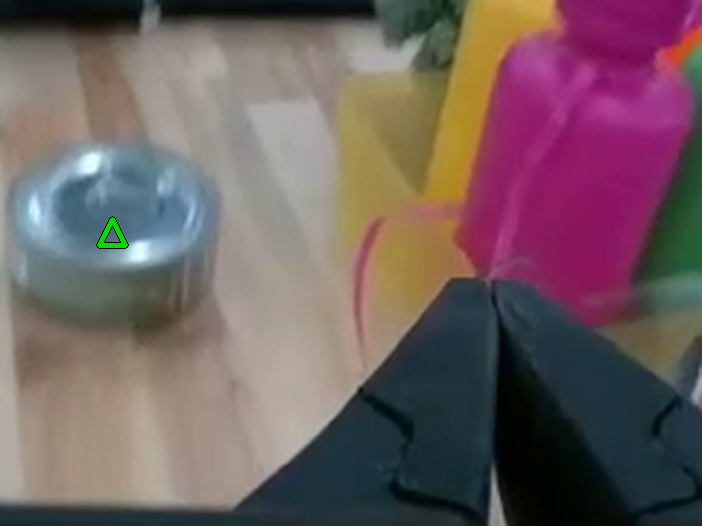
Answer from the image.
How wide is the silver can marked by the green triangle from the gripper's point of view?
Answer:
Somewhere near 8.0 centimetres.
